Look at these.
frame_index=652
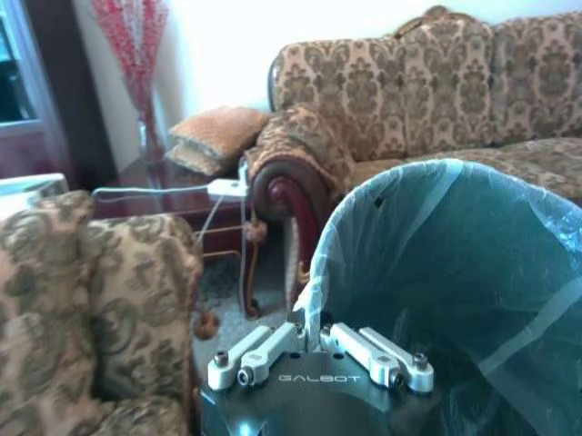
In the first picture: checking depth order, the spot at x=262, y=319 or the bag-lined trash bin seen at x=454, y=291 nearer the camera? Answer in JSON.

{"answer": "bag-lined trash bin seen at x=454, y=291"}

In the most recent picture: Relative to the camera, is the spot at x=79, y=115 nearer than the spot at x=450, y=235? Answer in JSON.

{"answer": false}

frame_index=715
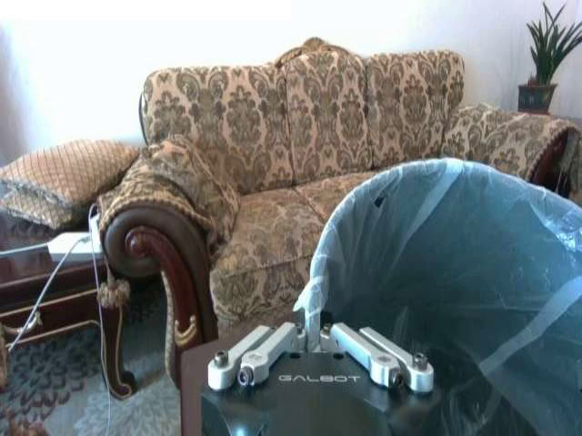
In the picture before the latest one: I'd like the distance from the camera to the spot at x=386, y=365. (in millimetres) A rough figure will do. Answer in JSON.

{"answer_mm": 123}

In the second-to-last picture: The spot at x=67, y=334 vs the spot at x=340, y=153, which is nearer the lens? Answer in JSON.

{"answer": "spot at x=67, y=334"}

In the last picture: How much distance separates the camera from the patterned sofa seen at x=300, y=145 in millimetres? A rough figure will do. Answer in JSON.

{"answer_mm": 1750}

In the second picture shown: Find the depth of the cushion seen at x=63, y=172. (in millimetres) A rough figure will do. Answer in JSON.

{"answer_mm": 1243}

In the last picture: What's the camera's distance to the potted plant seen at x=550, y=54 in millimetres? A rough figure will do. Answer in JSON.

{"answer_mm": 2351}

